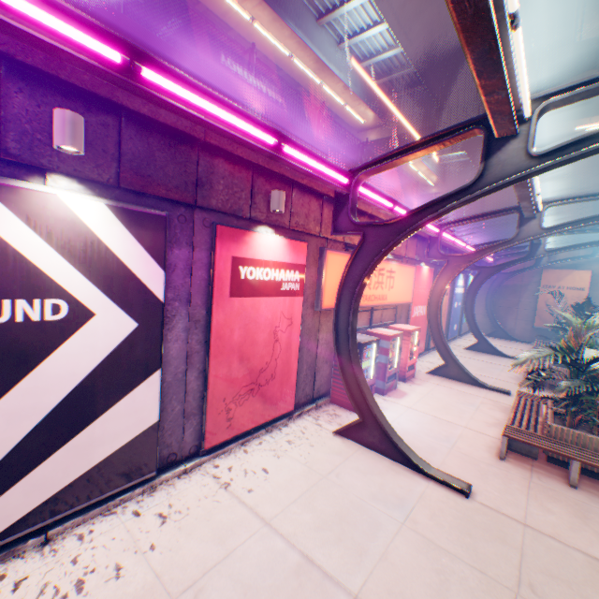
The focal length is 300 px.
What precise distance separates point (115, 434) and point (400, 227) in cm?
625

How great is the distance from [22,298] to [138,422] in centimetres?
241

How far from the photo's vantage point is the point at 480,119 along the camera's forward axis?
5242mm

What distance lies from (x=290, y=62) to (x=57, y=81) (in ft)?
46.7

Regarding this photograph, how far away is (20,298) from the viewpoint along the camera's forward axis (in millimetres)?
3510

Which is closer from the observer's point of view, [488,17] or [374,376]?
[488,17]

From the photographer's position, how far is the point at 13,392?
3566mm

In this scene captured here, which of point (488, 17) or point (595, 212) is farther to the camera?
point (595, 212)

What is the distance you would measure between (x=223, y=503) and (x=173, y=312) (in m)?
3.25

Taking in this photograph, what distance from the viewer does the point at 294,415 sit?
7.86m

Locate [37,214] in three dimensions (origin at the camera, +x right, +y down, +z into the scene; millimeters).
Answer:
(-3093, -1001, 3541)

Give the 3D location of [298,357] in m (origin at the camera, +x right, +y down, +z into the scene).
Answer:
(-0.04, 1.51, 7.74)

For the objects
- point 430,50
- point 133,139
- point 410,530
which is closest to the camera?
point 133,139

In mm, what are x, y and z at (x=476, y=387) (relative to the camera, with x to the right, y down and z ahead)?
(6833, 3372, 11539)

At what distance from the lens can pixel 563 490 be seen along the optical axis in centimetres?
588

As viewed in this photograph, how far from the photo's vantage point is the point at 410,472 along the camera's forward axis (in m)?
6.07

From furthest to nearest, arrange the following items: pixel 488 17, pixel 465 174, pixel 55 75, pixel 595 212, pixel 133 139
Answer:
1. pixel 465 174
2. pixel 595 212
3. pixel 133 139
4. pixel 55 75
5. pixel 488 17

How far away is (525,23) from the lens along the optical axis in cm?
1291

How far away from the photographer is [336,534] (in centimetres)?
446

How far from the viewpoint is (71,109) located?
12.3ft

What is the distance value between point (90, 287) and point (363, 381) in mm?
5570

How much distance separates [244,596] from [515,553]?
3.91m

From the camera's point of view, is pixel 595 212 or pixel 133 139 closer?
pixel 133 139
